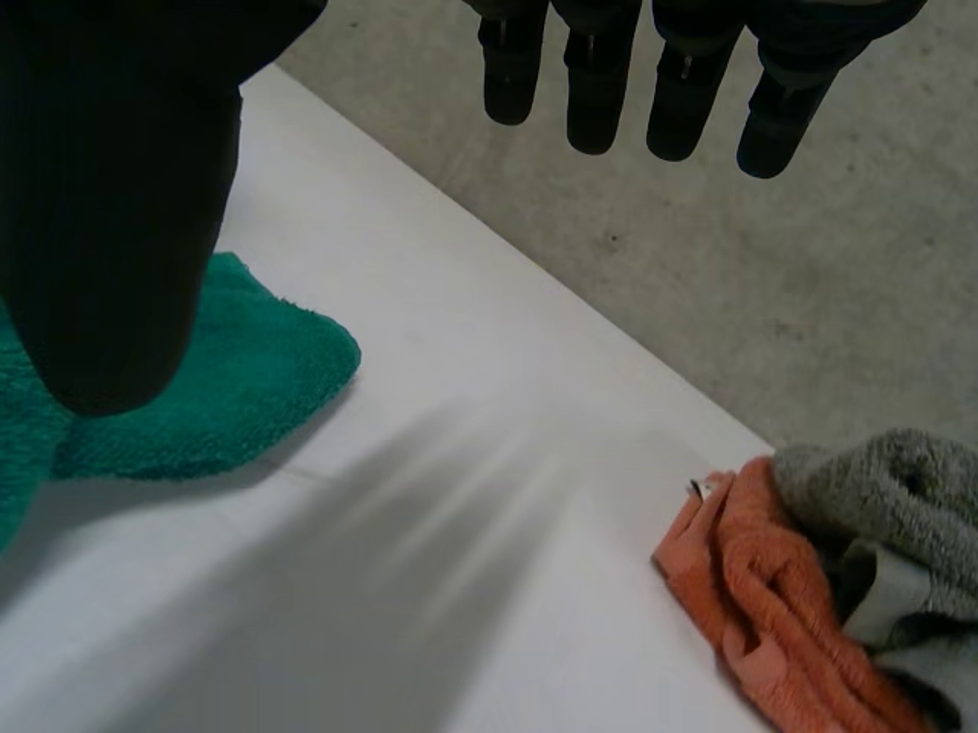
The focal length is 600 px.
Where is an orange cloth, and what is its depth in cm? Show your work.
Pixel: (744, 576)
Edges: (724, 660), (830, 597)
Size in the image = √((830 - 724)² + (660 - 597)²) = 123 px
Real size ≈ 5.9 cm
Distance = focal length · real size / size in the image = 600 · 5.9 / 123 = 28.8 cm
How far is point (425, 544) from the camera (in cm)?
26.0
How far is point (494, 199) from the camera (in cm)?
72.2
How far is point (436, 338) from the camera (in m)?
0.417
